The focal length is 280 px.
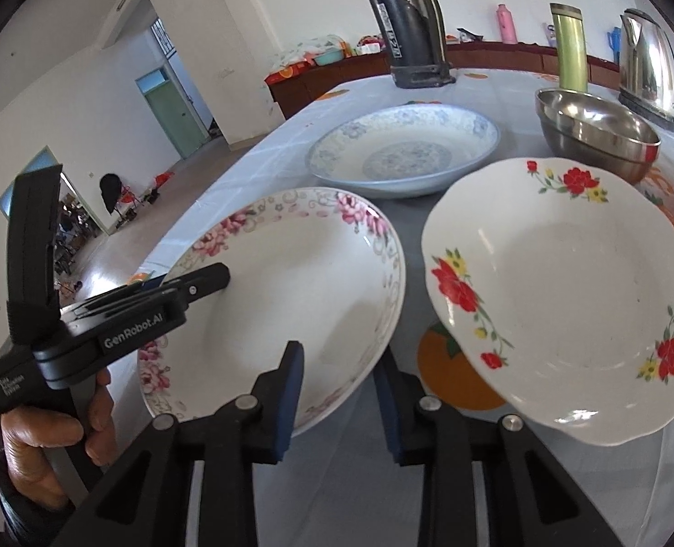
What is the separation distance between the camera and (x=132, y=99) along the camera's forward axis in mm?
3483

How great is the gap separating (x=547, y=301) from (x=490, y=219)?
0.193 ft

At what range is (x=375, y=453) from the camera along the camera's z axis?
0.100 m

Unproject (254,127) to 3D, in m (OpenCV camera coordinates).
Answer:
(-1.077, -1.934, 3.221)

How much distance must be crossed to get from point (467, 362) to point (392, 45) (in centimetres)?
54.7

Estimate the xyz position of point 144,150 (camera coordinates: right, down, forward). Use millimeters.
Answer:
(-3666, -2377, 4031)

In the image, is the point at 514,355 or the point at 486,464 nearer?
the point at 486,464

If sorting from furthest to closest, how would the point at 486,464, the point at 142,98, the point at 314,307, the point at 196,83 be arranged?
the point at 142,98 > the point at 196,83 > the point at 314,307 > the point at 486,464

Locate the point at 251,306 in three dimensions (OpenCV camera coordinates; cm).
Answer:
(-5.6, 2.1, 17.7)

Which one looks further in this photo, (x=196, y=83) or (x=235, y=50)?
(x=196, y=83)

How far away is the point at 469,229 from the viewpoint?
0.139 metres

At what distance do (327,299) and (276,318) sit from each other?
3.4 centimetres

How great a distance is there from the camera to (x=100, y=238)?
13.121ft

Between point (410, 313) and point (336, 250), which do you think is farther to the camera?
point (336, 250)

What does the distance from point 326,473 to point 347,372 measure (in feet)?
0.159

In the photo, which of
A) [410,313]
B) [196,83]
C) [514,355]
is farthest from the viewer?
[196,83]

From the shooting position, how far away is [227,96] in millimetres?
2946

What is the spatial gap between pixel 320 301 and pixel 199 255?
108 millimetres

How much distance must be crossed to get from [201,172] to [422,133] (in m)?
4.187

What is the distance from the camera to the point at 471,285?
11.8cm

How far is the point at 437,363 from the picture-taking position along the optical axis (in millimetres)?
117

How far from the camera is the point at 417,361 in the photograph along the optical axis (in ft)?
0.399

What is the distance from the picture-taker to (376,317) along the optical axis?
0.436 ft
